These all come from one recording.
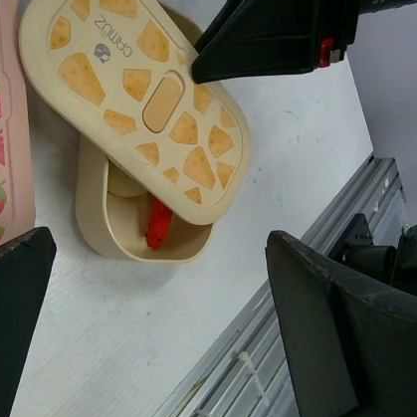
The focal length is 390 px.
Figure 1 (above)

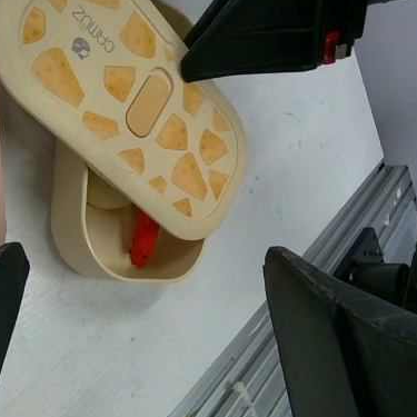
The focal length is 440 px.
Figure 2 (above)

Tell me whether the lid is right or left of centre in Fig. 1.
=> left
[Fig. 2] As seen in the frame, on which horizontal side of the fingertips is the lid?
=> left
